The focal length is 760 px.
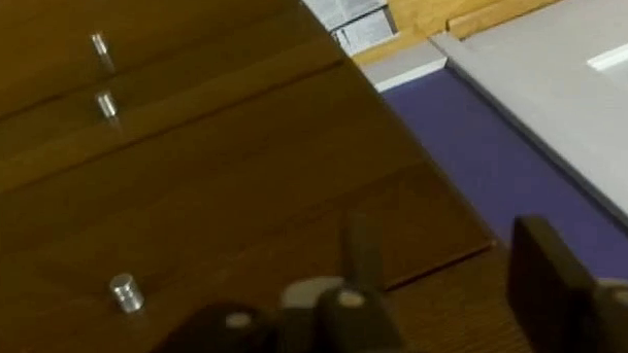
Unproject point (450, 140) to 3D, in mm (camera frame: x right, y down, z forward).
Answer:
(206, -55, 1152)

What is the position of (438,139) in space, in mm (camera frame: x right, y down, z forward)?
(191, -57, 1161)

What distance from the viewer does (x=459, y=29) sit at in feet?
4.623

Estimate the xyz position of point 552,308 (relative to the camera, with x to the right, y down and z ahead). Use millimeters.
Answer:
(44, 25, 141)

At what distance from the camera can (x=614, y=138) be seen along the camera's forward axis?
3.452 feet

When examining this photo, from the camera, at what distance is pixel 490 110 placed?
1192 mm

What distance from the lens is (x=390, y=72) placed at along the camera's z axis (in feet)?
4.454

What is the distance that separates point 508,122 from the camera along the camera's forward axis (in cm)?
114.7

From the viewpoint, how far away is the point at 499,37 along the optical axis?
138.2 centimetres

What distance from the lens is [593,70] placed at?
47.88 inches

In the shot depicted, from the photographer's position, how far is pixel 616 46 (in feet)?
4.128

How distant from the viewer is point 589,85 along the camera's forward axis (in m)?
1.180

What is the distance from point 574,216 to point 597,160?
0.395 ft
